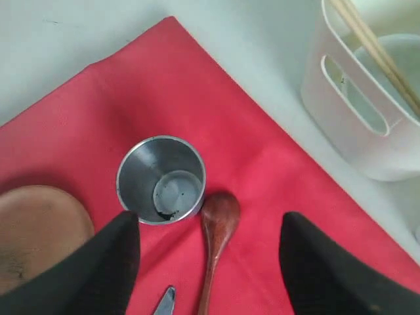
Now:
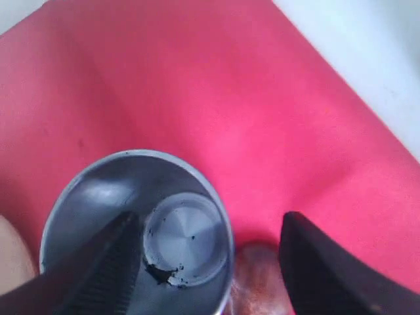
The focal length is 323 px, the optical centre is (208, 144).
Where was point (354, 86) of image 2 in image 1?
[264, 107]
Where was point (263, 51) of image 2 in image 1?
[214, 90]
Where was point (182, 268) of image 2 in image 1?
[177, 211]
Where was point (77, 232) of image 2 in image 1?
[128, 180]
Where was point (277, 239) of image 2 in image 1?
[229, 189]
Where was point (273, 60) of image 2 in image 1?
[220, 95]
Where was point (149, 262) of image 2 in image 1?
[158, 211]
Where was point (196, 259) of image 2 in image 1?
[185, 205]
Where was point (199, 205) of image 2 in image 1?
[185, 177]
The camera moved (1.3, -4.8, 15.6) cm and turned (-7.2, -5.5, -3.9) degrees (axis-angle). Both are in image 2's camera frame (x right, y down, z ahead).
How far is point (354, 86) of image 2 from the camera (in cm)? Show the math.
Same point in image 1: (264, 107)
Lens distortion: small
With the camera's turn undone = (264, 107) rotated by (7.2, 5.5, 3.9) degrees = (302, 69)
Shift in x = 302 - 354 = -52 px
Pixels from centre = 302 - 208 = 94 px
Depth = (focal length · move right - pixels from centre · move ahead) / shift = (323 · 1.3 - 94 · 15.6) / (-52) = (419.9 - 1466.4) / (-52) = -1046.5 / (-52) = 20.1 cm
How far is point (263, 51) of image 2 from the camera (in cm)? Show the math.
Same point in image 1: (214, 90)
Lens distortion: small
With the camera's turn undone = (214, 90) rotated by (7.2, 5.5, 3.9) degrees = (251, 48)
Shift in x = 251 - 263 = -12 px
Pixels from centre = 251 - 208 = 43 px
Depth = (focal length · move right - pixels from centre · move ahead) / shift = (323 · 1.3 - 43 · 15.6) / (-12) = (419.9 - 670.8) / (-12) = -250.9 / (-12) = 20.9 cm
